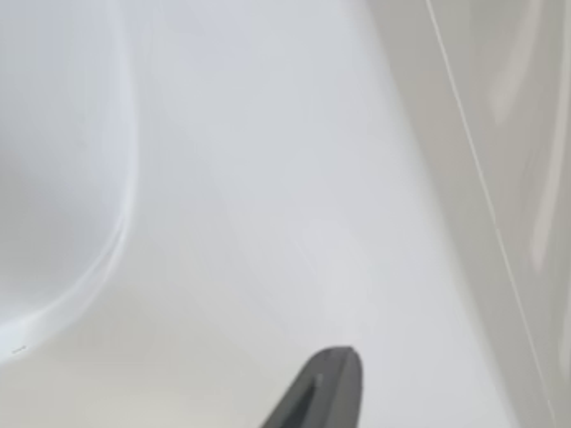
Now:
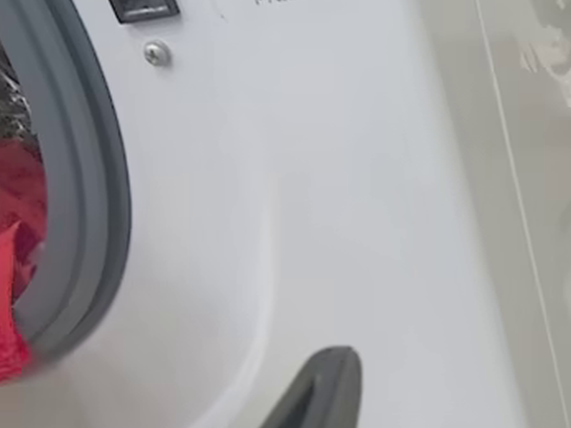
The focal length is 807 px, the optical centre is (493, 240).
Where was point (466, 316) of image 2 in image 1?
[367, 109]
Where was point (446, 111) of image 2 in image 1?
out of view
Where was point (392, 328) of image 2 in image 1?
[284, 132]
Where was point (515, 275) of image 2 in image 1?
[425, 61]
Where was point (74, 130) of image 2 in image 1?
out of view
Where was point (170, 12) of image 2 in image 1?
out of view
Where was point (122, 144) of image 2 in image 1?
out of view
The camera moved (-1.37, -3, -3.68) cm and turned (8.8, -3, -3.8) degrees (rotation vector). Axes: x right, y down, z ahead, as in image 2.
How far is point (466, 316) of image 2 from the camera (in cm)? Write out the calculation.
In image 1: (367, 109)
Lens distortion: small
Without the rotation = (367, 109) rotated by (-8.8, 3, 3.8) degrees = (416, 228)
Parallax in y = 228 - 316 = -88 px
Pixels from centre = 228 - 240 = -12 px
Depth = (focal length × move down - pixels from centre × move ahead) / parallax = (807 × (-3) - (-12) × (-3.68)) / (-88) = (-2421 - 44.16) / (-88) = -2465.16 / (-88) = 28.0 cm
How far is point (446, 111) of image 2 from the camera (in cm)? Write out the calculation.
In image 1: out of view, so can't triangulate
Depth by eye ≈ 23.6 cm
